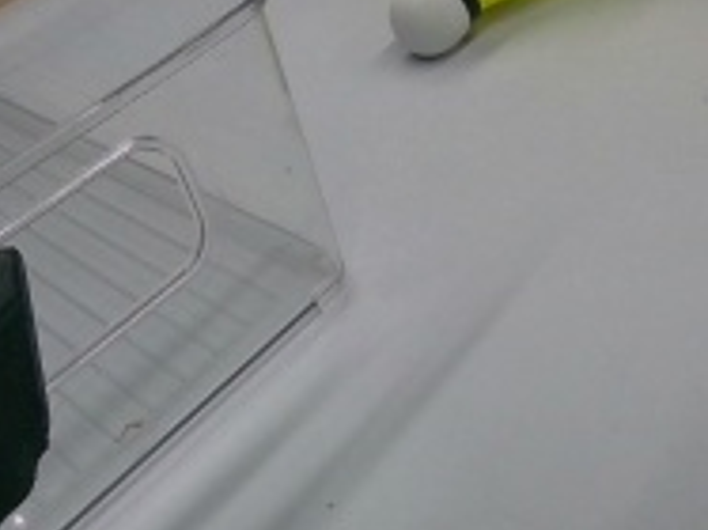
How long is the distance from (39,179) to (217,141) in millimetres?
37

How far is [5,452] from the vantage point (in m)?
0.078

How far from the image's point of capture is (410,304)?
0.659 feet

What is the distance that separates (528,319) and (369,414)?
0.043 m

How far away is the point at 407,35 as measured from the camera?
0.275 metres

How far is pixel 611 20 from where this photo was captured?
277 mm

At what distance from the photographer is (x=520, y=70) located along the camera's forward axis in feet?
0.878

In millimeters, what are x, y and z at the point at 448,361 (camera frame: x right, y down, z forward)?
(21, 22, 185)

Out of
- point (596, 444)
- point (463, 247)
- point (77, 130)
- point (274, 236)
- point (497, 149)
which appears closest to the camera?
point (77, 130)

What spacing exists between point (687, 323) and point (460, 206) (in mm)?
70

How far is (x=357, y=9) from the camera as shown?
12.88 inches

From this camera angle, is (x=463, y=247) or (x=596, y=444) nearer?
(x=596, y=444)

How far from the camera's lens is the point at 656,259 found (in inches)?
7.59

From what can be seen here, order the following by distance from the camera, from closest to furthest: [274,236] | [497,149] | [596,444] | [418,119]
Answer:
[596,444] < [274,236] < [497,149] < [418,119]

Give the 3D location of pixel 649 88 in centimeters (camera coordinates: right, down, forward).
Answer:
(8.7, -5.1, 24.3)

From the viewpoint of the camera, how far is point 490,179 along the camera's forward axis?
23.0 centimetres

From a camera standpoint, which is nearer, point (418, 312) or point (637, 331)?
point (637, 331)

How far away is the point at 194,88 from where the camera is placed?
0.152 m

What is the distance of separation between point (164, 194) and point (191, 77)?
0.109 meters

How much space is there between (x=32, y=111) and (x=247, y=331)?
0.568ft

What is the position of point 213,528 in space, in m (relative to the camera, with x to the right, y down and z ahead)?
(-0.029, 0.054, 0.167)

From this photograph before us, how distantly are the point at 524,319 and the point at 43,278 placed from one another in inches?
5.45

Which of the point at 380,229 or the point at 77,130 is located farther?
the point at 380,229
